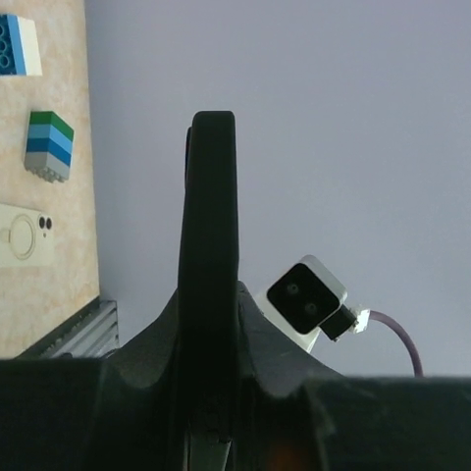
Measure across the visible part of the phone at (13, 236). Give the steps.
True span ≈ 7.3 cm
Edges: (13, 206), (13, 266)
Span in pixels = 266 - 206 = 60 px
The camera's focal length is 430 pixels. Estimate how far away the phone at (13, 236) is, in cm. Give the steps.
Depth = focal length × true span / span in pixels = 430 × 7.3 / 60 = 52.3 cm
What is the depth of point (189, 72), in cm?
77.6
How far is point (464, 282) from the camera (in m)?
0.770
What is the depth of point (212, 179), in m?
0.112
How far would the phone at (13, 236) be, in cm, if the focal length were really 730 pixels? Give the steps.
Depth = focal length × true span / span in pixels = 730 × 7.3 / 60 = 88.8 cm
